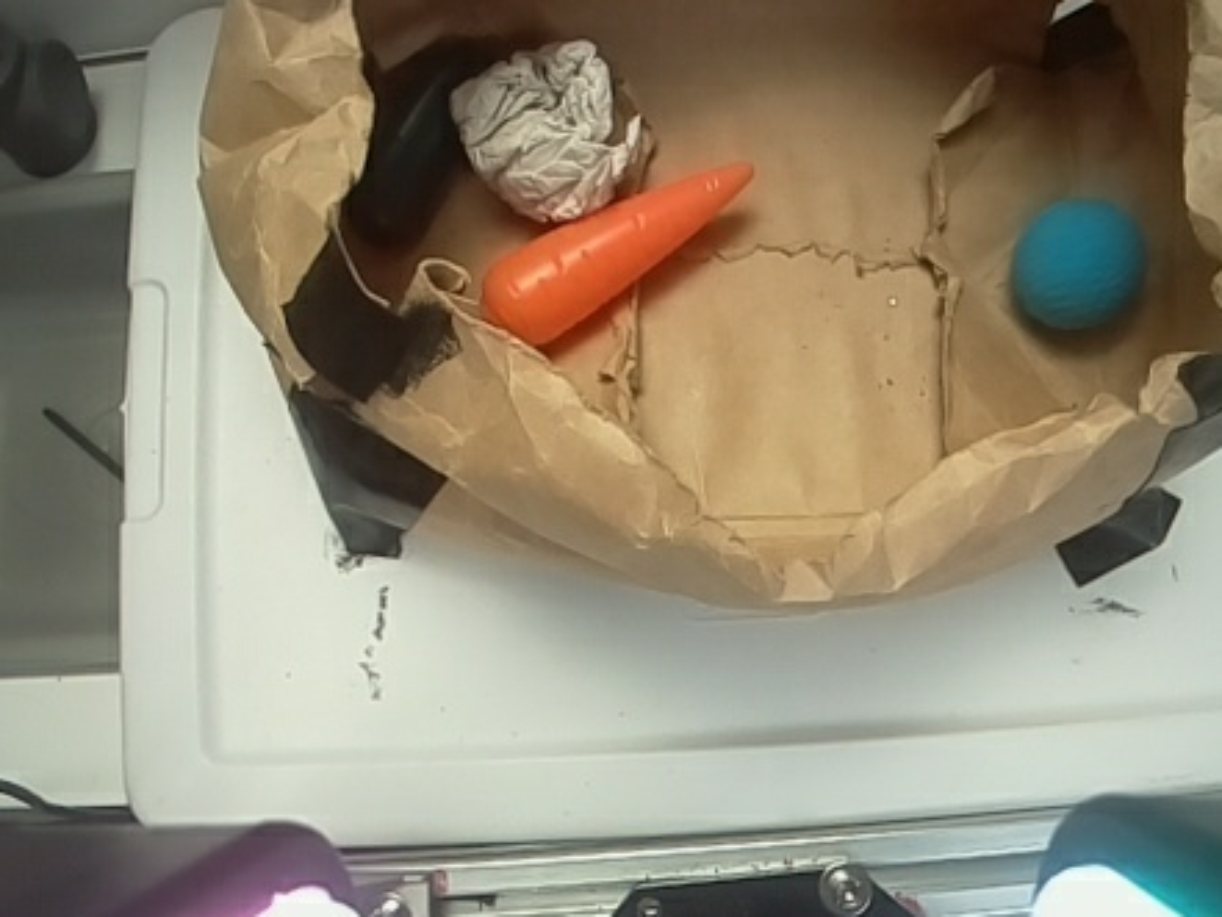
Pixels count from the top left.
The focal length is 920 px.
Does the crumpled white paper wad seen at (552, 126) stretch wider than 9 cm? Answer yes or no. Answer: No.
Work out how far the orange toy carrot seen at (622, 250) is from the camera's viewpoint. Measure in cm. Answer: About 28.8 cm.
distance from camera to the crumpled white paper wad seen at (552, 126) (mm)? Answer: About 280 mm.
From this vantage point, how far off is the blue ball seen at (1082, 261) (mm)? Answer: About 272 mm.
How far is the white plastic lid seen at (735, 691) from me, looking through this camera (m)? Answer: About 0.294 m.
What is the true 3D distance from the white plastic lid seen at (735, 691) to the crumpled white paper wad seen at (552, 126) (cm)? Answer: About 18.6 cm.
